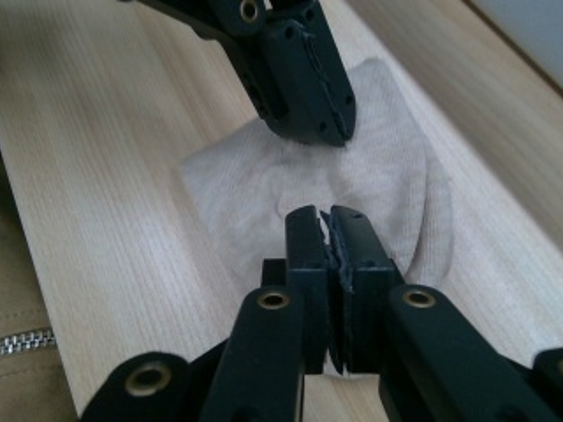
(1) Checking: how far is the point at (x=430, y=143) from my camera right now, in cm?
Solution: Depth: 15.1 centimetres.
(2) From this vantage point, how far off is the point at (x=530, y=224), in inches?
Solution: 5.4 inches, roughly.
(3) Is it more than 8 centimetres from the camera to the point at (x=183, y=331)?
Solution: Yes.
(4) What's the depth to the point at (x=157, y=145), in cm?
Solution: Around 16.8 centimetres.
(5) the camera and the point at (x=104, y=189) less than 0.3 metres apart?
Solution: Yes.
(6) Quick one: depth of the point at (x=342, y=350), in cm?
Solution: Close to 6.8 centimetres.
